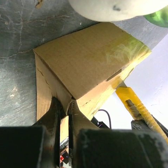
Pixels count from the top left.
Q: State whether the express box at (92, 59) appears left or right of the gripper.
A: right
